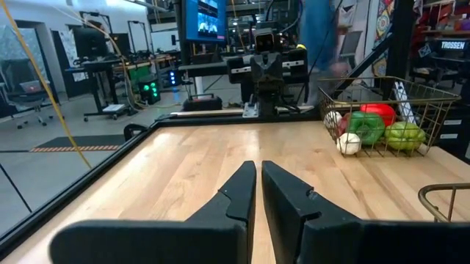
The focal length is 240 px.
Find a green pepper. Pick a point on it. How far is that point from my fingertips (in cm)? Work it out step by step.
Where the fingertips would meet: at (258, 175), depth ~ 11.0 cm
Green pepper: at (366, 125), depth ~ 51.5 cm
Forward = object depth - fingertip depth = 51.5 - 11.0 = 40.5 cm
Right of the fingertips ~ 27.1 cm
Down from the fingertips ~ -3.8 cm
Distance = sqrt(forward**2 + right**2 + down**2) = sqrt(40.5**2 + 27.1**2 + (-3.8)**2) = 48.9 cm
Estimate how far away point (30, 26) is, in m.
4.877
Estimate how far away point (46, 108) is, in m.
5.114
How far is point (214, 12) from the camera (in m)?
1.602
